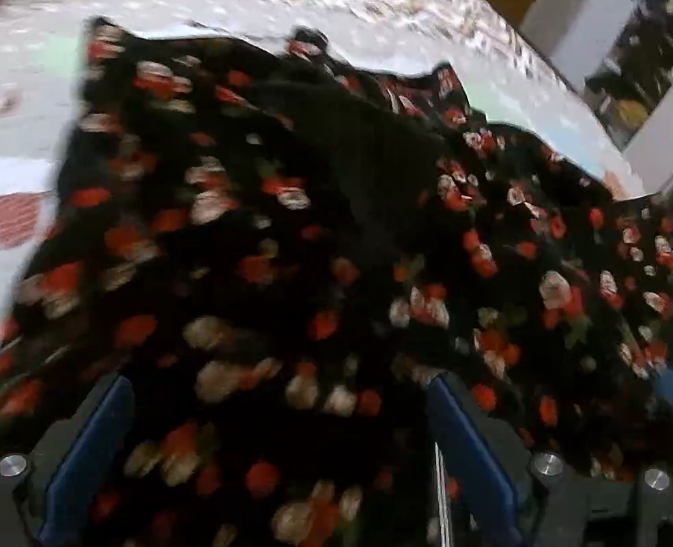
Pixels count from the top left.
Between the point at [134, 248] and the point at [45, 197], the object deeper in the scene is the point at [45, 197].
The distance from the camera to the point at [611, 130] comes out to 1862mm.
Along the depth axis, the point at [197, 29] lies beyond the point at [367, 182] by 105mm.
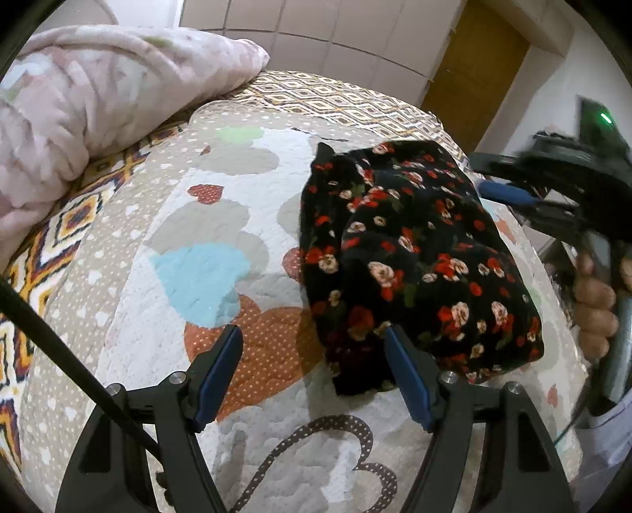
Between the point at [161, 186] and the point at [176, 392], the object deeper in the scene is the point at [161, 186].
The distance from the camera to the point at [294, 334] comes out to 196mm.
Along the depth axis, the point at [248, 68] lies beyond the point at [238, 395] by 414mm.
